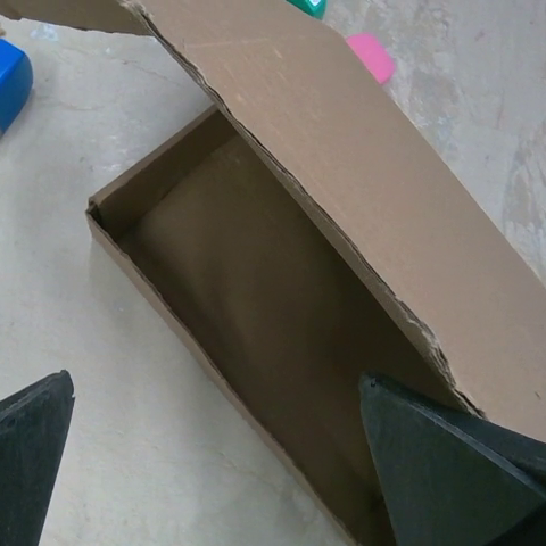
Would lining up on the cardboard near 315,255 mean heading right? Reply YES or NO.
YES

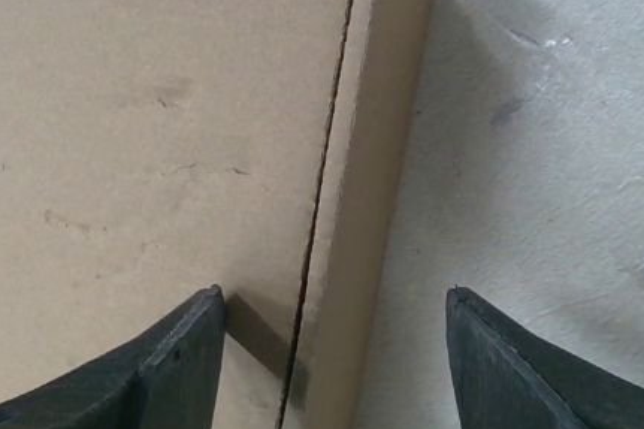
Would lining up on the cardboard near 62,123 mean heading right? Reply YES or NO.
NO

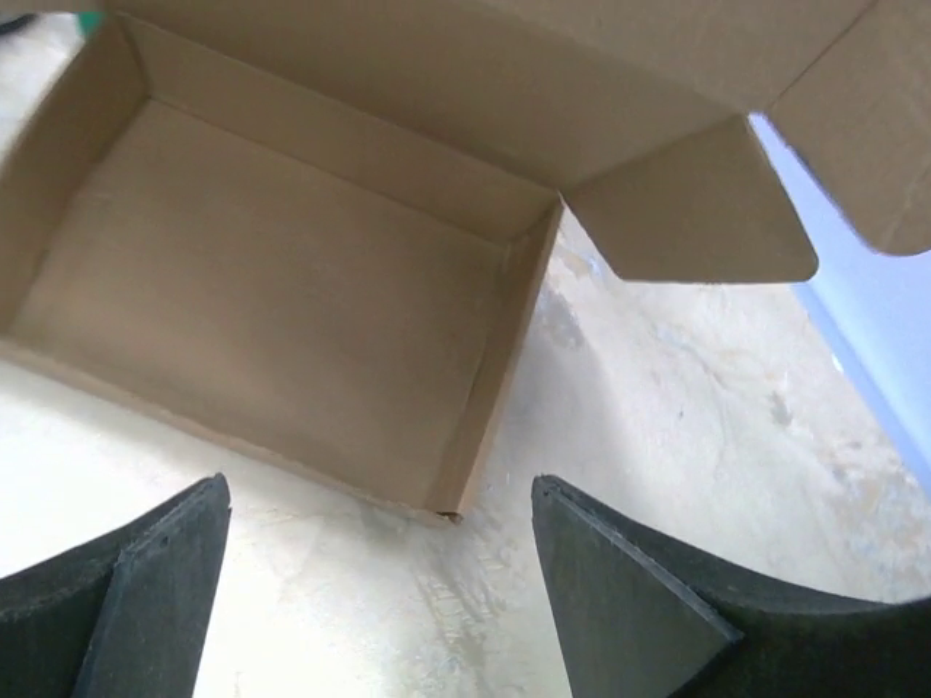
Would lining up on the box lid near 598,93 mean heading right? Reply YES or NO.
YES

